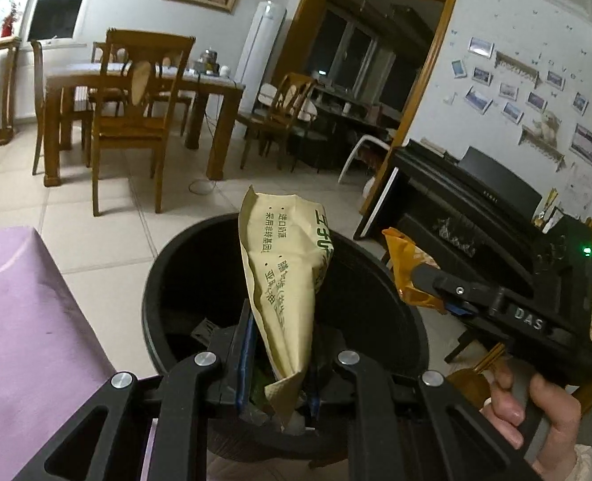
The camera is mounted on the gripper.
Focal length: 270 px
crumpled beige wrapper position in the image	(283, 280)
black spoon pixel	No black spoon visible
the wooden dining table seen at (217, 131) vs the point at (248, 98) farther	point at (248, 98)
distance from camera to the point at (353, 413) (metres)	0.07
farther from lens, the pale tiled floor seen at (105, 236) or the point at (86, 42)	point at (86, 42)
pixel of the black trash bin	(177, 263)
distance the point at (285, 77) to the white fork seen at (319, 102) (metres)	White fork not found
depth to the point at (151, 175) (metres)	1.74
